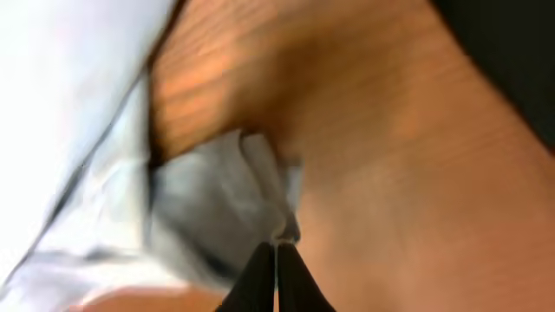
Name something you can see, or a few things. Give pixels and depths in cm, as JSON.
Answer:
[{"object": "cloth", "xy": [218, 199], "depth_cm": 13.6}]

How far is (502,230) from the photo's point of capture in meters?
0.159

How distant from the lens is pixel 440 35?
11.7 centimetres

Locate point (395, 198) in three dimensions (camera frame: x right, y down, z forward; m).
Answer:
(0.066, 0.024, 0.153)

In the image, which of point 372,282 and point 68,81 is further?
point 372,282

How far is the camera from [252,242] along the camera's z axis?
14.0 centimetres

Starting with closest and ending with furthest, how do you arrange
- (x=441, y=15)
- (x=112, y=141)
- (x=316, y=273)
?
(x=441, y=15), (x=112, y=141), (x=316, y=273)

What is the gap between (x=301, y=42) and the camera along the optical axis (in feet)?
0.395

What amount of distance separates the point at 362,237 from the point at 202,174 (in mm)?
100

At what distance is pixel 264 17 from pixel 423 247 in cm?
15.5

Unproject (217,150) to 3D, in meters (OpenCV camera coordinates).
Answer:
(-0.026, -0.002, 0.129)

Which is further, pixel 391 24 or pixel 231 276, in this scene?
pixel 231 276

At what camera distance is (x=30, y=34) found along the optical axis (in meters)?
0.120

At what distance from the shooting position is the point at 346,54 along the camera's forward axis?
0.122 meters

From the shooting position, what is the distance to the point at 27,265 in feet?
0.572

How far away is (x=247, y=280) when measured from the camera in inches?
2.60

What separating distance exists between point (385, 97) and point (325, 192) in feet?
0.189

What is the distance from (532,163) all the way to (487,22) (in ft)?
0.255
